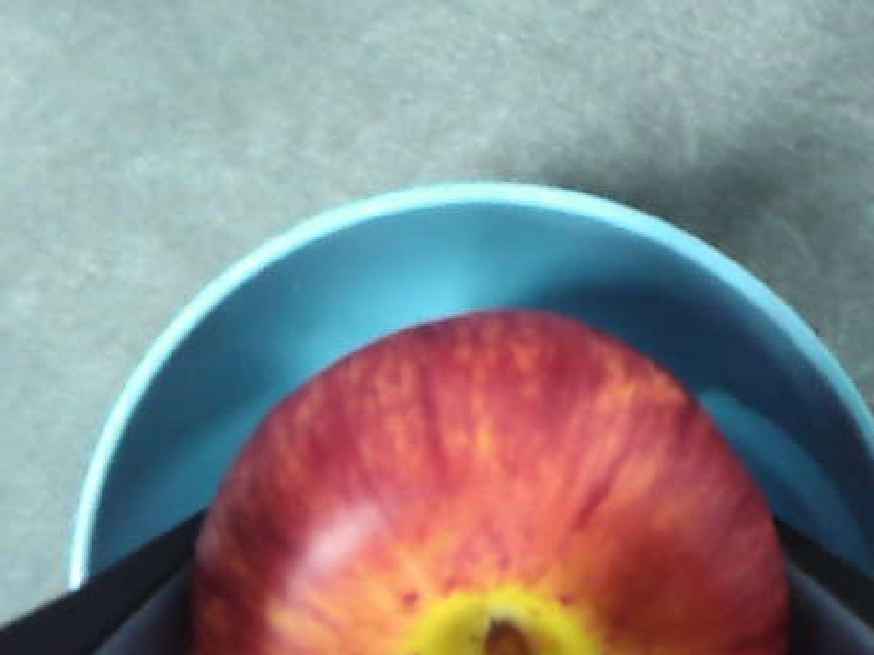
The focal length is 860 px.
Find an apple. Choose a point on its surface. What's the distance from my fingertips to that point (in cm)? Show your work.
Where the fingertips would meet: pixel (497, 557), depth ≈ 12.3 cm
Apple: pixel (489, 533), depth ≈ 8.5 cm
Forward = object depth - fingertip depth = 8.5 - 12.3 = -3.8 cm
Right of the fingertips ≈ -0.1 cm
Down from the fingertips ≈ -1.2 cm
Distance = √(forward² + right² + down²) = √((-3.8)² + (-0.1)² + (-1.2)²) = 4.0 cm
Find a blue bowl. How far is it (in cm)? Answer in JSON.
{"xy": [384, 265], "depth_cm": 14.8}
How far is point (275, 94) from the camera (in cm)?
18.7
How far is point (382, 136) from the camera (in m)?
0.184
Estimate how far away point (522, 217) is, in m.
0.129
